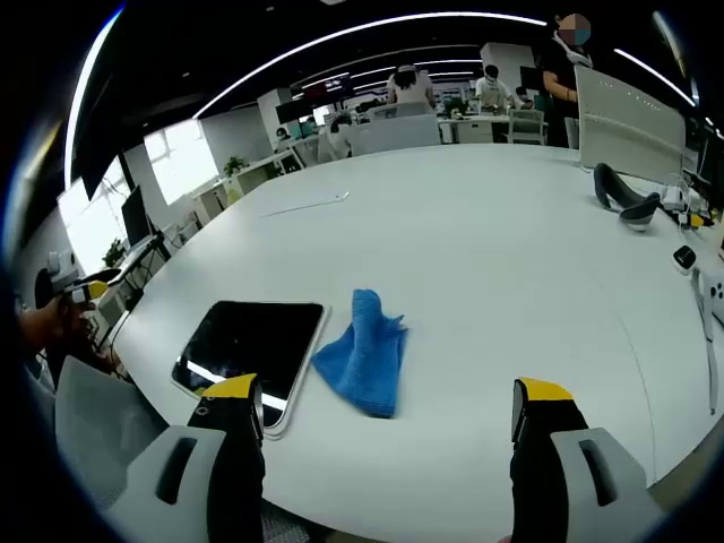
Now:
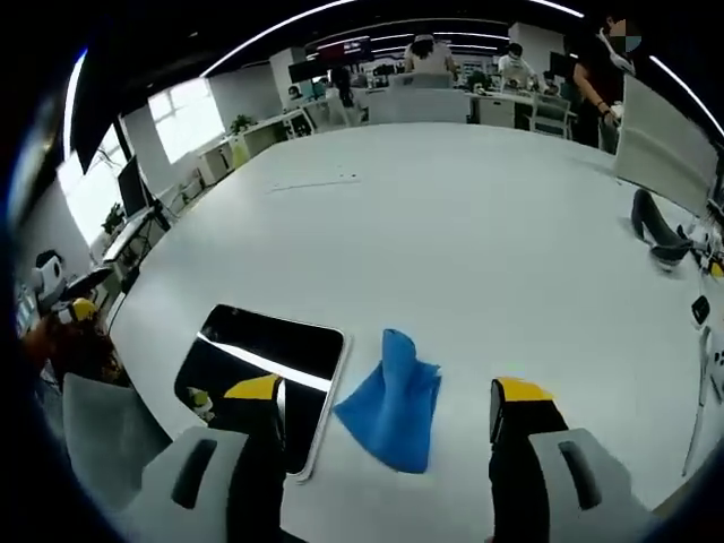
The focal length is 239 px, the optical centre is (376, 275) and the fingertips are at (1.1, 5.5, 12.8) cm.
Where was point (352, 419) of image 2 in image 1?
[326, 365]
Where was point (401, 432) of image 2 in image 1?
[369, 376]
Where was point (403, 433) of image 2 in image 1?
[371, 377]
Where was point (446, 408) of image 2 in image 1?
[414, 359]
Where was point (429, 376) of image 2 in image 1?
[393, 324]
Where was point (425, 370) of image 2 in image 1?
[390, 320]
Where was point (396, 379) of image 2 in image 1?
[363, 325]
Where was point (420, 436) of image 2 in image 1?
[387, 378]
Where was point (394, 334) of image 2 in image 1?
[361, 291]
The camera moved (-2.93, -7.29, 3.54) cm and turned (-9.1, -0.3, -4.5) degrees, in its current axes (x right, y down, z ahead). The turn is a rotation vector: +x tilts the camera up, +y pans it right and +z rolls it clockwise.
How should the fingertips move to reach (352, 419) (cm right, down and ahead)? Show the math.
Same point in image 1: (326, 365)
Lens distortion: too large to triangulate
Estimated depth ≈ 17.4 cm
Right of the camera ≈ -2.0 cm
Down from the camera ≈ 12.1 cm
From the fingertips = (right, down, depth) - fingertips = (-2.0, 12.1, 17.4) - (1.1, 5.5, 12.8) = (-3.1, 6.6, 4.6) cm
Between the fingers? no
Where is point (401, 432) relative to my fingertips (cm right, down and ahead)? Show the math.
Same point in image 1: (369, 376)
Lens distortion: too large to triangulate
Estimated depth ≈ 15.7 cm
Right of the camera ≈ 2.0 cm
Down from the camera ≈ 12.4 cm
From the fingertips = (right, down, depth) - fingertips = (2.0, 12.4, 15.7) - (1.1, 5.5, 12.8) = (0.9, 6.9, 2.9) cm
Between the fingers? no
